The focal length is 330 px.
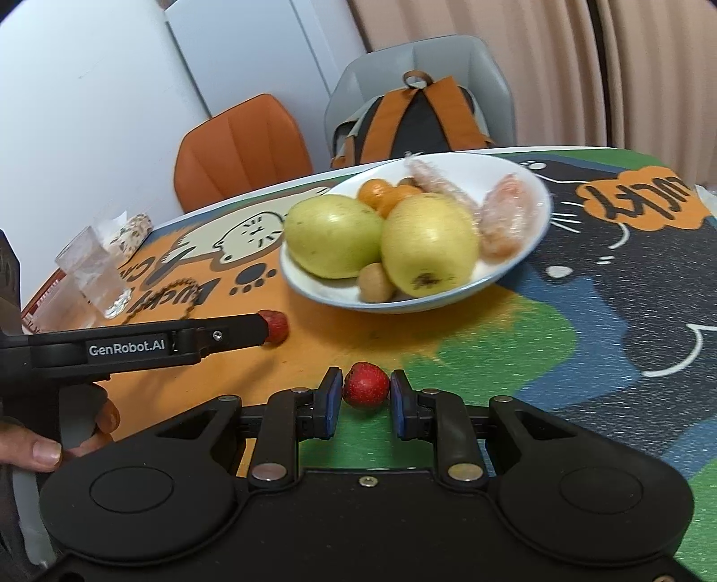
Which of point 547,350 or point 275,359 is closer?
point 547,350

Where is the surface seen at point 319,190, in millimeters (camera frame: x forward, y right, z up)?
(439, -67, 144)

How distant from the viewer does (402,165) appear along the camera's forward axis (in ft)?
1.03

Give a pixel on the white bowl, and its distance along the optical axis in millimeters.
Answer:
(541, 209), 194 millimeters

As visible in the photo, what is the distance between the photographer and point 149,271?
0.46 metres

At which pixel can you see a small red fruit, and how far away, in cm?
(365,384), 13.3 cm

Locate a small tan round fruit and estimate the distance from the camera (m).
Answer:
(375, 282), 0.209 m

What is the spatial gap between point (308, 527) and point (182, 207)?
1195 millimetres

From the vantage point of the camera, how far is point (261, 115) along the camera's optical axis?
3.086ft

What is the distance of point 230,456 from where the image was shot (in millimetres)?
74

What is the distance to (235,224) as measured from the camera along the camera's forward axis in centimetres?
45.2

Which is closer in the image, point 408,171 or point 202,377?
point 202,377

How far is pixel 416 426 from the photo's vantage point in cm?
9.5

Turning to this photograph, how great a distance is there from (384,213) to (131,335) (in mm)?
198

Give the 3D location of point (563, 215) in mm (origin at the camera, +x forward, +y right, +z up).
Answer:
(244, 167, 68)

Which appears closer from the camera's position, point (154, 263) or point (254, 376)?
point (254, 376)

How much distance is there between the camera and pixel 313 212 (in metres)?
0.22

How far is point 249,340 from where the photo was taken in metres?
0.17

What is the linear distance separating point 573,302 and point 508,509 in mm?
175

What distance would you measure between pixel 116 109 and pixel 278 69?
55.8 cm
